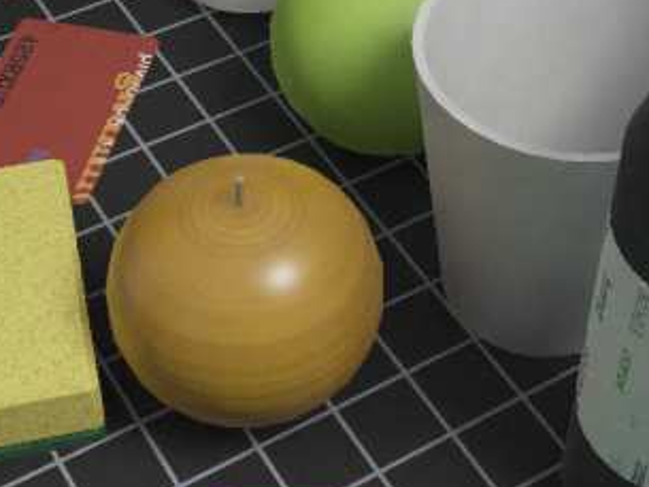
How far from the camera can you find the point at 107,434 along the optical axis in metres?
0.47

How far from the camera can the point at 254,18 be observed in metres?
0.60

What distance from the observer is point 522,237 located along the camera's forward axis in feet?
1.44

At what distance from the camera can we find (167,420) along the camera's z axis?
18.83 inches
